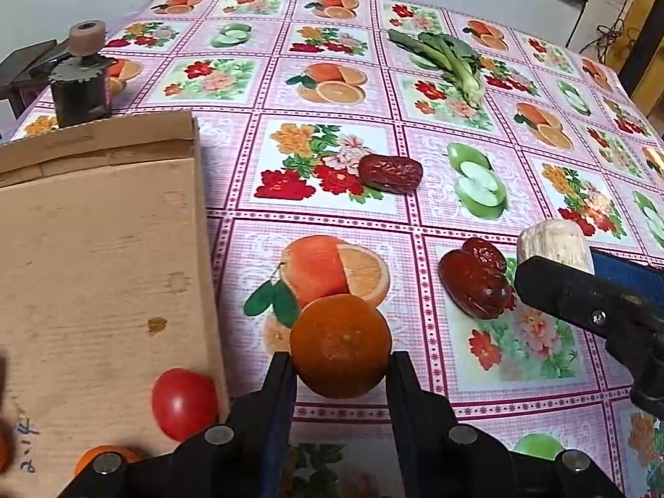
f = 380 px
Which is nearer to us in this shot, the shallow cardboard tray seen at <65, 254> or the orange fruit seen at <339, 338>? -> The orange fruit.
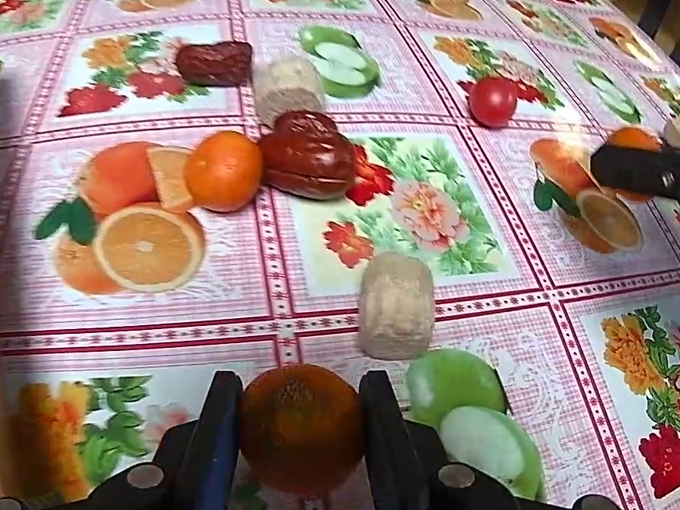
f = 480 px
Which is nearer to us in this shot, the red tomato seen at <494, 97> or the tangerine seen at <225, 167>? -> The tangerine.
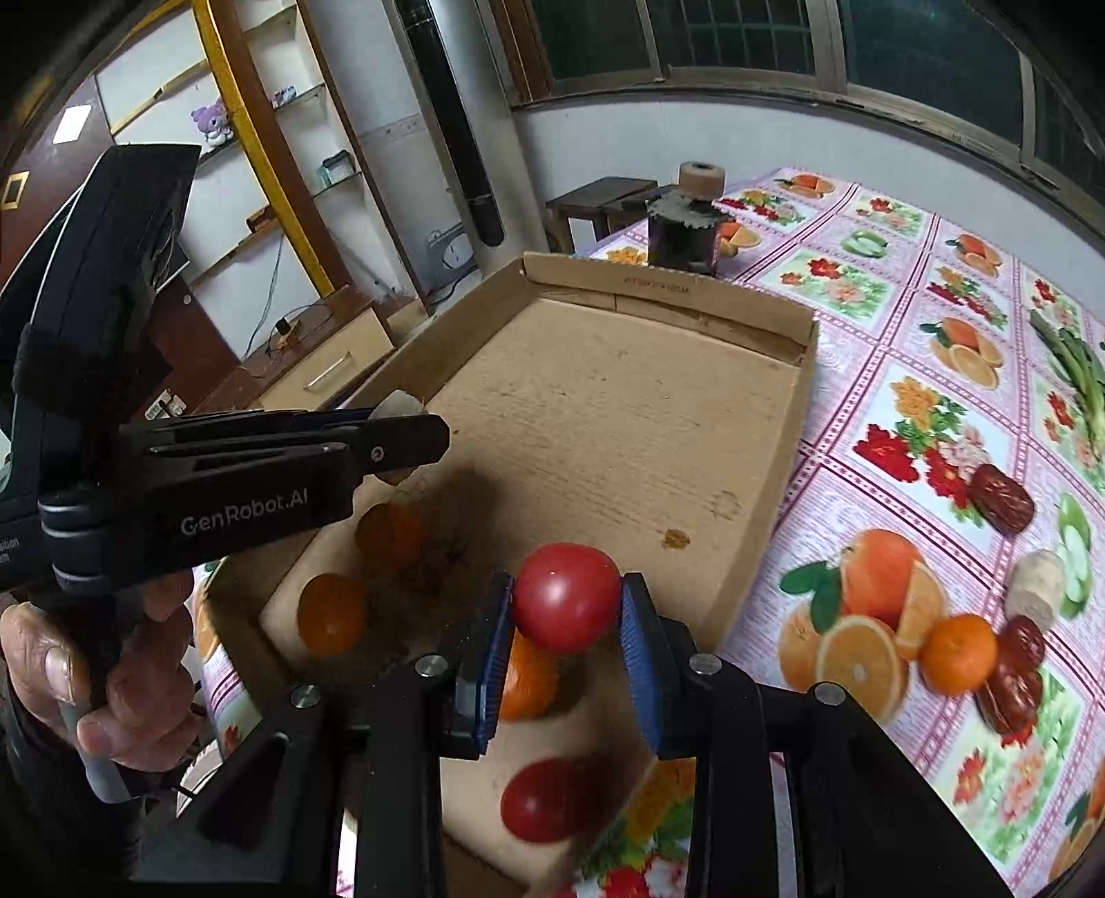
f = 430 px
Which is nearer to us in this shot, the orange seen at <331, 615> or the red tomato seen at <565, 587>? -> The red tomato.
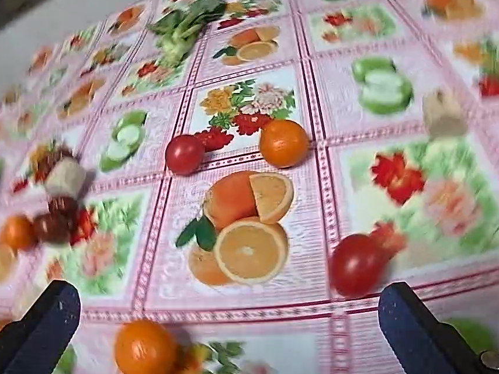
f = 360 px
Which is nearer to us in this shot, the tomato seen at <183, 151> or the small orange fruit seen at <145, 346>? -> The small orange fruit.
